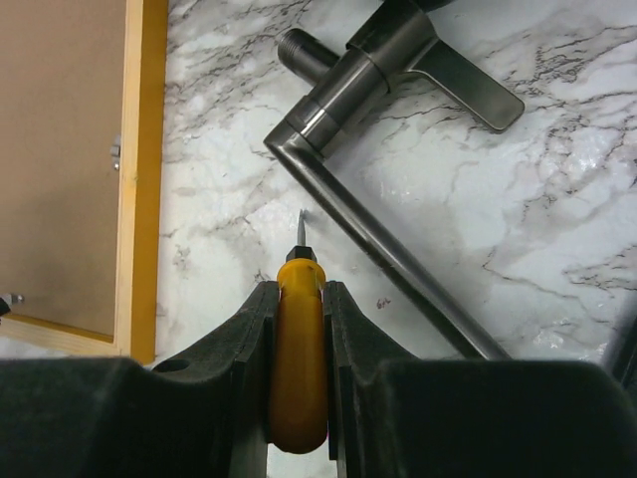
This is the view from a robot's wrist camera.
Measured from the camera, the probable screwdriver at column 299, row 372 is 100 mm away.
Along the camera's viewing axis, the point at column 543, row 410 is 31 mm out.
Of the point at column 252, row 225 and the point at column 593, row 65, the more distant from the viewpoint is the point at column 252, row 225.
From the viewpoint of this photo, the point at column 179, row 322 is 247 mm away.
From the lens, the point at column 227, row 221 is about 231 mm away.
